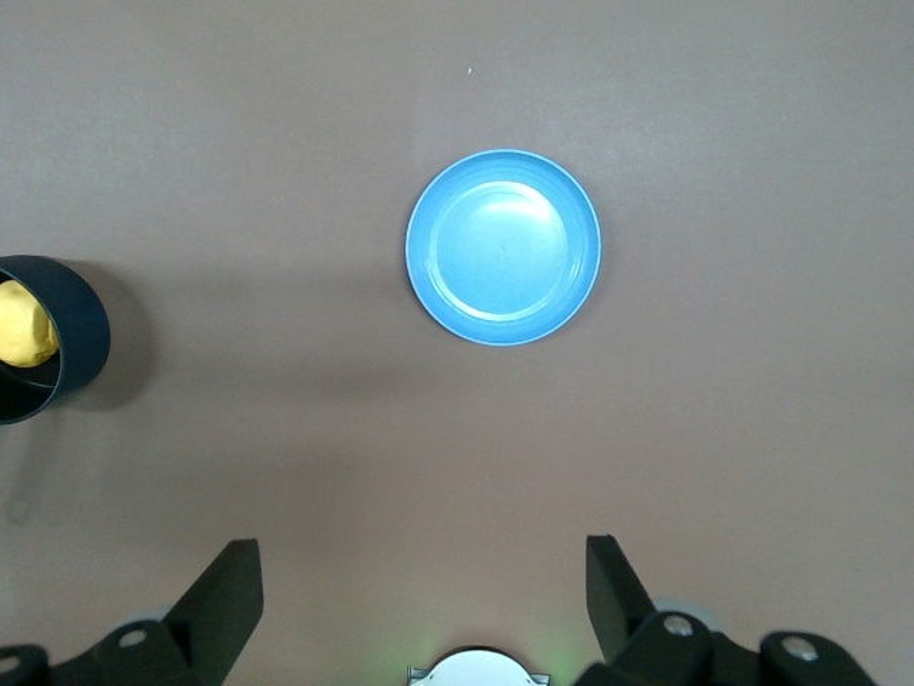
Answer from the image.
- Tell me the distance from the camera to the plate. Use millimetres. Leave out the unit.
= 569
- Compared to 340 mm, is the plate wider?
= no
